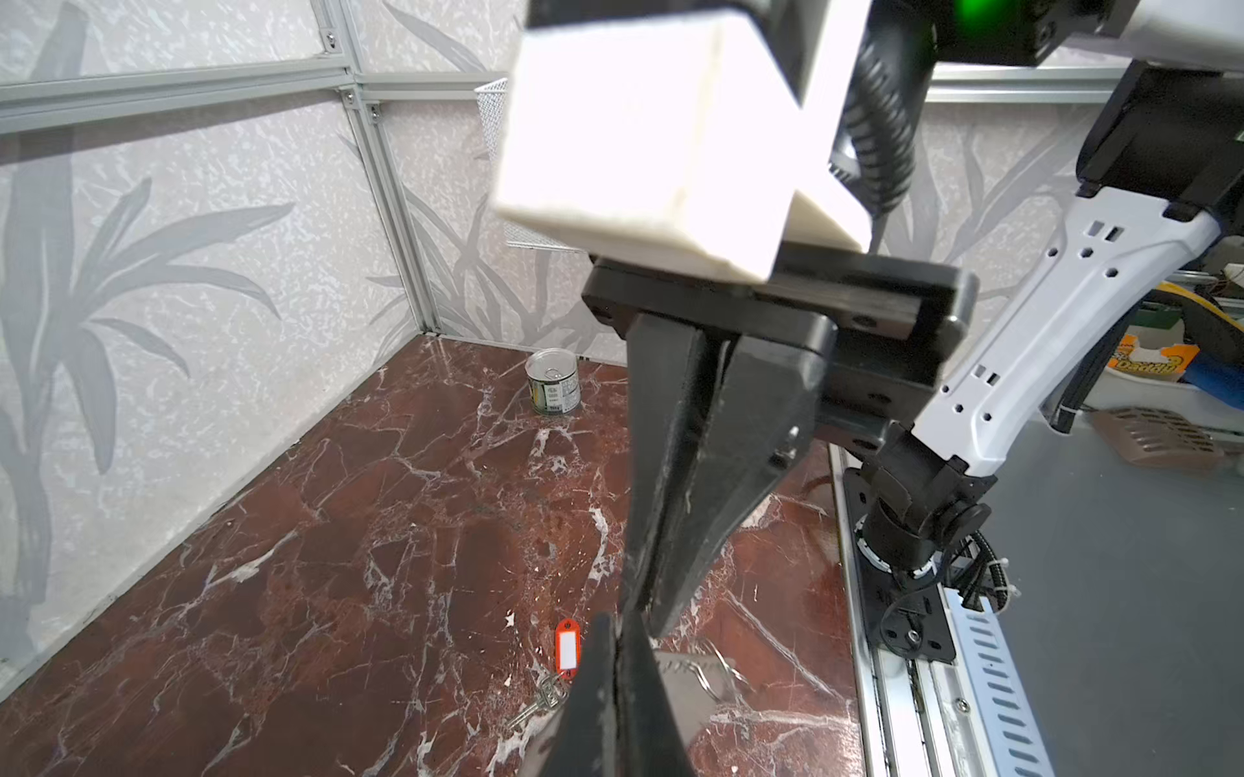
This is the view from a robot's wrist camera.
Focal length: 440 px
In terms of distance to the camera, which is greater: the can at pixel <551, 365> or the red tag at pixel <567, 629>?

the can

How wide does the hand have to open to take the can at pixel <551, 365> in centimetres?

about 6.7 centimetres

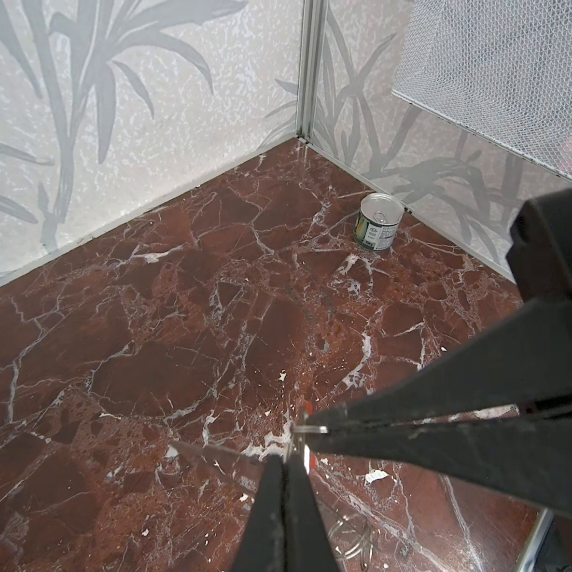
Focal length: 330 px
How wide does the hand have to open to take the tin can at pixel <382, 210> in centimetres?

about 6.8 centimetres

